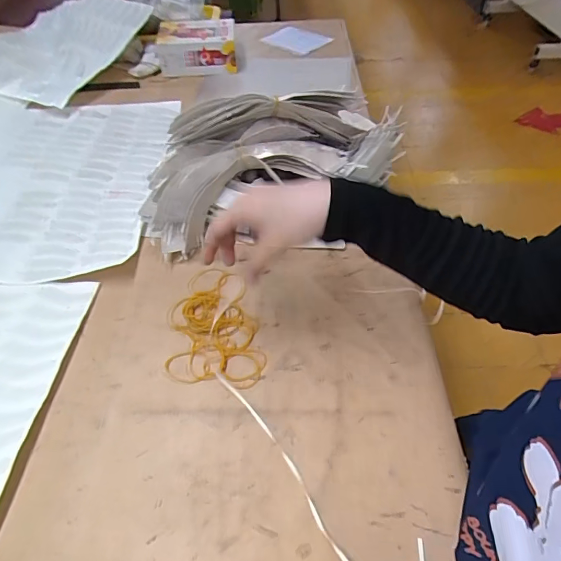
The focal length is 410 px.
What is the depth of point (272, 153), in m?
0.481
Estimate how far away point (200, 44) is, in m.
0.848
